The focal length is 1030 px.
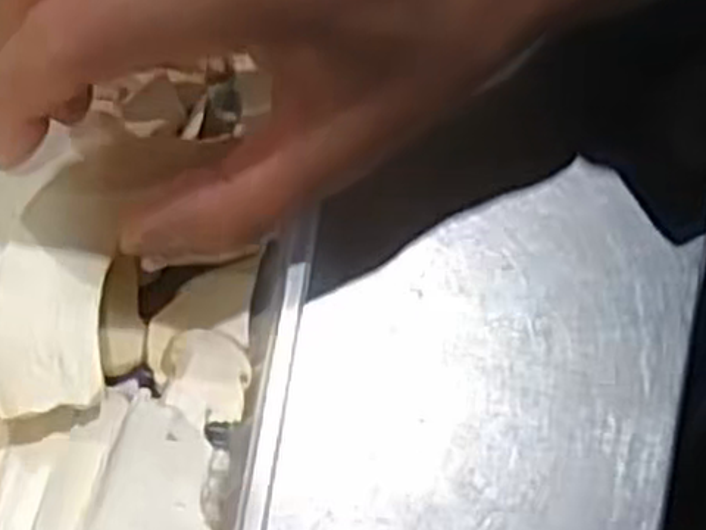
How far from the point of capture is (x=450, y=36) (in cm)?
23.5

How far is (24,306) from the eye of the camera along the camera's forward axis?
0.758 feet

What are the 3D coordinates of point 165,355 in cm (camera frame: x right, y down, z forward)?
(-4.7, 2.3, 25.4)

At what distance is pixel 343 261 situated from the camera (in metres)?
0.289

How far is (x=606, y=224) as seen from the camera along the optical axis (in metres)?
0.311

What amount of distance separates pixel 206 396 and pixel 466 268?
8.6 cm

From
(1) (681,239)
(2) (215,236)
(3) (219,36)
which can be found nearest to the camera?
(3) (219,36)

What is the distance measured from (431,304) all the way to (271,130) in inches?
3.08

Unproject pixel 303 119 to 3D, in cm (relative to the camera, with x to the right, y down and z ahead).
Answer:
(-1.2, -3.2, 23.4)

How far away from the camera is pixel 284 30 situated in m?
0.212

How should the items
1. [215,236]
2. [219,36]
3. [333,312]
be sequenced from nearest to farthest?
[219,36] → [215,236] → [333,312]

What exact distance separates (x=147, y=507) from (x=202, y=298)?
0.200 ft

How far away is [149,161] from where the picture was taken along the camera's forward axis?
10.36 inches

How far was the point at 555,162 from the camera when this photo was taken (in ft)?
1.038

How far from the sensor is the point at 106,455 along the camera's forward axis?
229mm

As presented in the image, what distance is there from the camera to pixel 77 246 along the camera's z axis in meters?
0.243

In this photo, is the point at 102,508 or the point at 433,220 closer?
the point at 102,508

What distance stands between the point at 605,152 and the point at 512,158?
0.028 m

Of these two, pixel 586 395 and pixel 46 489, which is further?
pixel 586 395

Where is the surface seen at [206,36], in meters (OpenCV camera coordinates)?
(-0.030, -0.046, 0.208)

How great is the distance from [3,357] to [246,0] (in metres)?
0.094

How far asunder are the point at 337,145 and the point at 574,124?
0.102m
